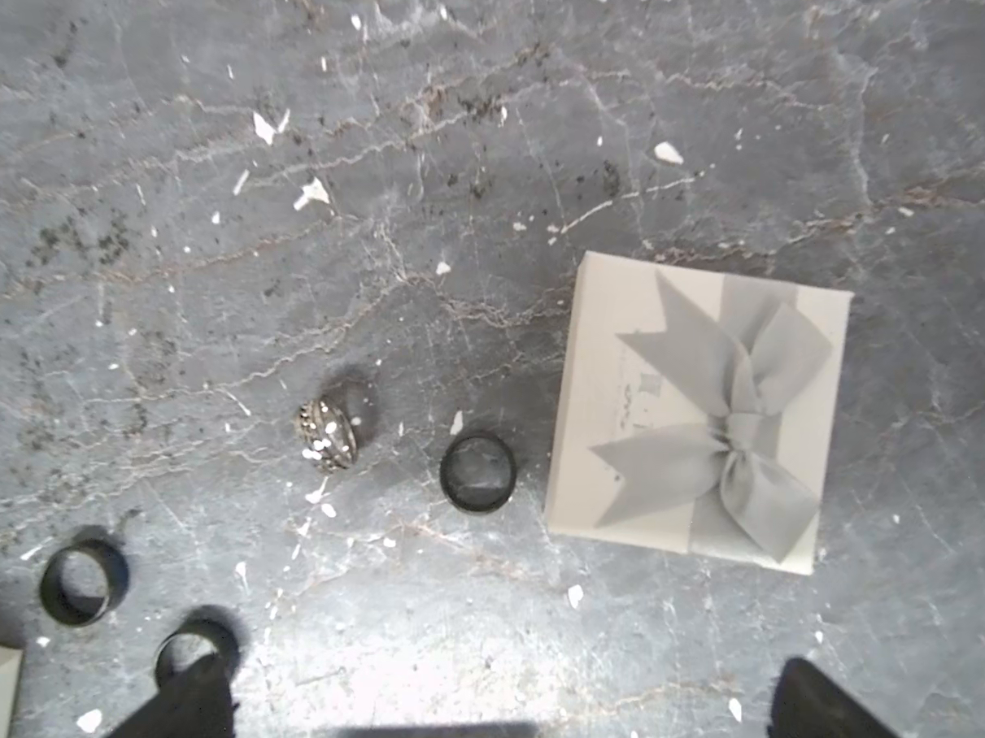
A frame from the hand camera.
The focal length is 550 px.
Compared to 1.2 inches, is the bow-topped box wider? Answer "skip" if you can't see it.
yes
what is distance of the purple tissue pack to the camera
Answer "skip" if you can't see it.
skip
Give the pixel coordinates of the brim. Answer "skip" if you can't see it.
skip
